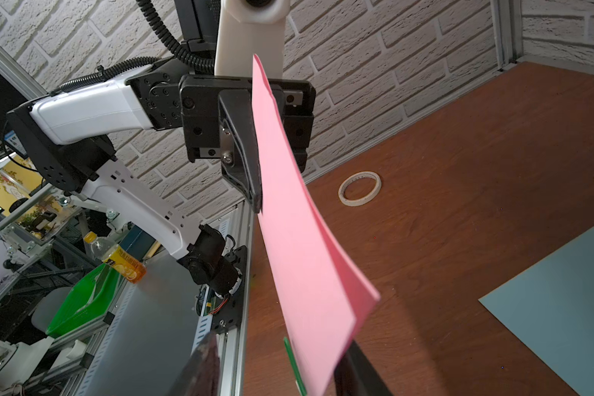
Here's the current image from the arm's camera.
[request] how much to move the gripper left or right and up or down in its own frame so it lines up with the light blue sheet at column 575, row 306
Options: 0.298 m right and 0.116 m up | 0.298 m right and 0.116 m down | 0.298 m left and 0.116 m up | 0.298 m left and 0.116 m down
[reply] 0.298 m right and 0.116 m down
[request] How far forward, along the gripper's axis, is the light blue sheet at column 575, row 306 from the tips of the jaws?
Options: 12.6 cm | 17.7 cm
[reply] 12.6 cm
